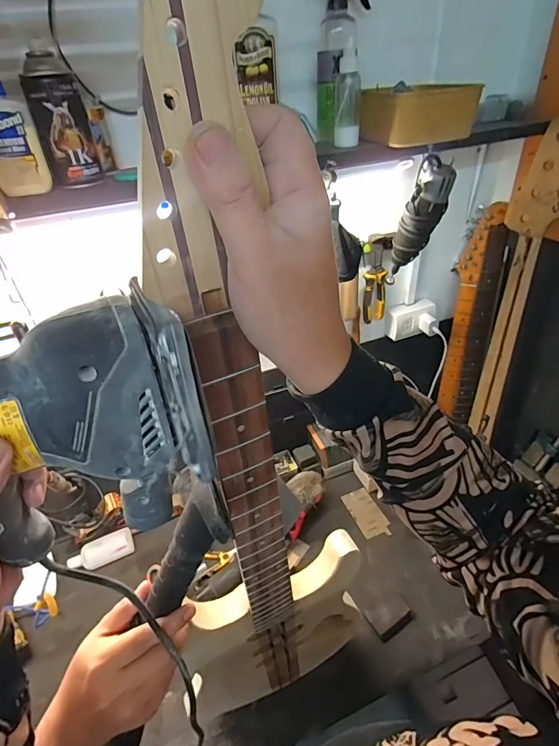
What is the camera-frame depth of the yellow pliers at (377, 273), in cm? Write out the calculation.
Opposite edges: (380, 235), (369, 324)
Real size across the view ≈ 20.6 cm
Apparent size = √((380 - 369)² + (324 - 235)²) = 90 px
Focal length ≈ 390 px
Depth = focal length × real size / apparent size = 390 × 20.6 / 90 = 89.3 cm
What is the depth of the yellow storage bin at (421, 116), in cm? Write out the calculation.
Opposite edges: (359, 119), (476, 113)
Real size across the view ≈ 18.5 cm
Apparent size = √((476 - 359)² + (119 - 113)²) = 117 px
Depth = focal length × real size / apparent size = 390 × 18.5 / 117 = 61.7 cm
